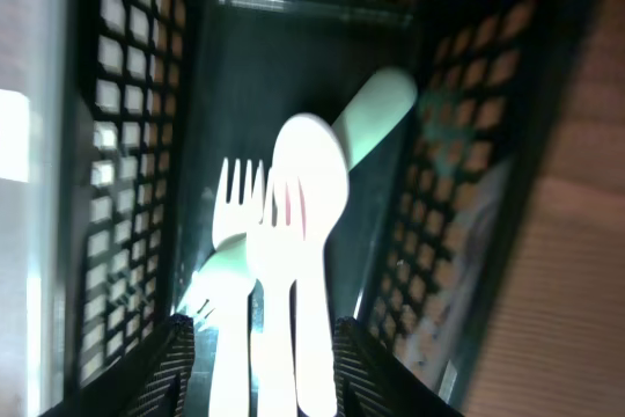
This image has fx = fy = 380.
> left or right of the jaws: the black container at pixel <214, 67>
Left
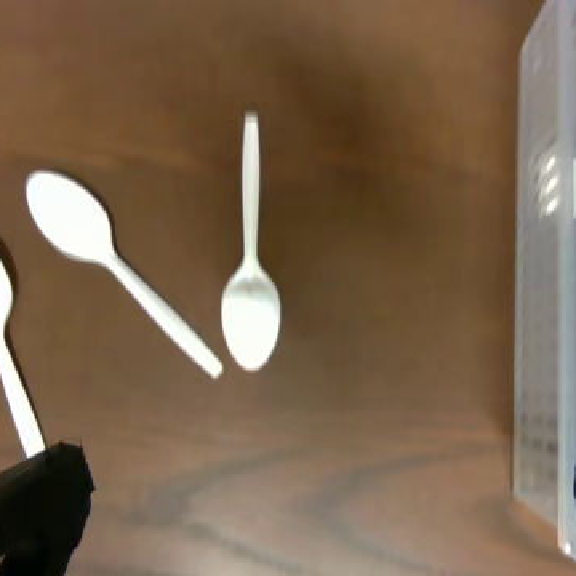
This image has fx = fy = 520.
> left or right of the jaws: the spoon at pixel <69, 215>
Left
